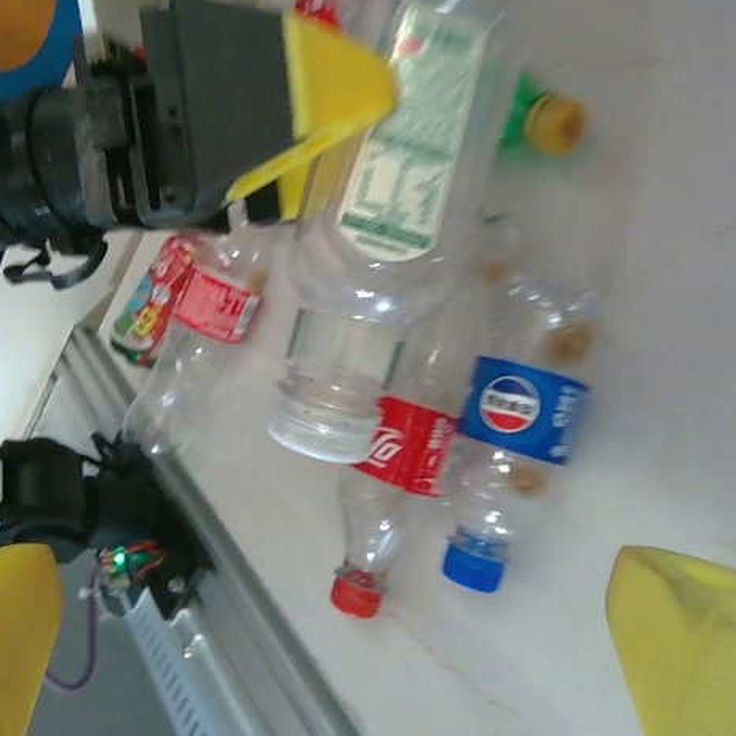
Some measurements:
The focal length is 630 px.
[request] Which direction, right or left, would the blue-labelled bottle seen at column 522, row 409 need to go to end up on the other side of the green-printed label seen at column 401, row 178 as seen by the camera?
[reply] left
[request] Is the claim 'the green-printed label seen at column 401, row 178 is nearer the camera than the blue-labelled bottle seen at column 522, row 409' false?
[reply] no
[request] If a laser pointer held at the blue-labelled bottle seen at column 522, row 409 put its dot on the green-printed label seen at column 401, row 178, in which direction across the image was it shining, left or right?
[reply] left
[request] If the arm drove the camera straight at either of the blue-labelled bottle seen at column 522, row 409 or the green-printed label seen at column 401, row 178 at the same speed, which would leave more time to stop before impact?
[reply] the blue-labelled bottle
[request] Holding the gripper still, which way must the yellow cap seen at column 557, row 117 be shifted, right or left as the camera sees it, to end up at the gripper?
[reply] left
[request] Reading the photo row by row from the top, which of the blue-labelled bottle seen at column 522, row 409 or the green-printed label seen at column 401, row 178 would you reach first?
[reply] the green-printed label
